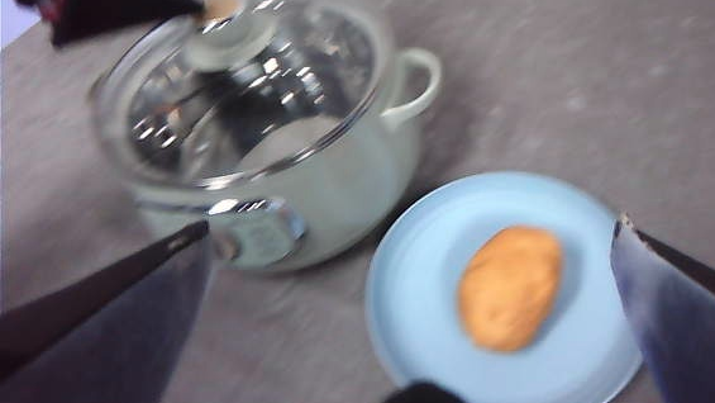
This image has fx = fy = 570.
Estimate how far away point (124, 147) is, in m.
0.431
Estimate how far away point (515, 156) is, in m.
0.521
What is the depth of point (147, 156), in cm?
43.9
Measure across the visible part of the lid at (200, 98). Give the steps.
Physical size ~ 23.5 cm
Edge pixels: (98, 134), (389, 34)
Apparent size = sqrt((389 - 98)**2 + (134 - 34)**2) = 308 px
